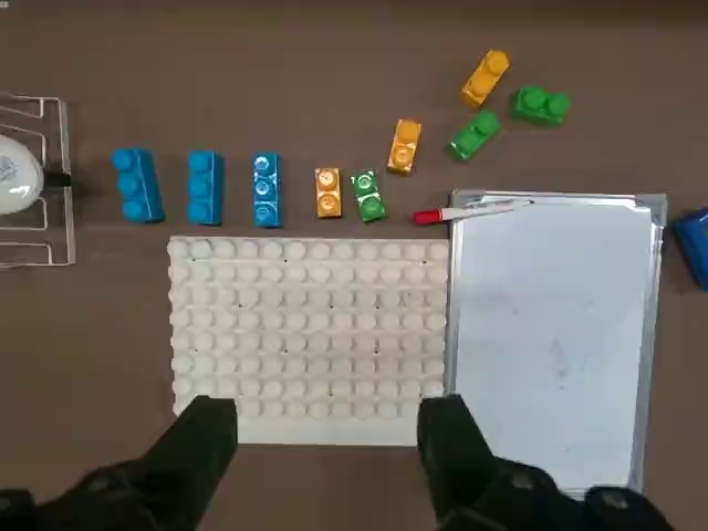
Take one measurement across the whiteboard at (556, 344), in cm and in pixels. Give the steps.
True size ≈ 29.4 cm
Opposite edges: (446, 341), (653, 347)
Apparent size = √((653 - 446)² + (347 - 341)²) = 207 px
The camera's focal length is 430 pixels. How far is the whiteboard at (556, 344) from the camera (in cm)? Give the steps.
Depth = focal length × true size / apparent size = 430 × 29.4 / 207 = 61.1 cm
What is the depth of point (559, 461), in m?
0.610
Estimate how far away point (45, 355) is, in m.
0.619
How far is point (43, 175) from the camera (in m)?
0.495
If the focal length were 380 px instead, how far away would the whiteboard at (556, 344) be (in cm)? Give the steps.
Depth = focal length × true size / apparent size = 380 × 29.4 / 207 = 54.0 cm
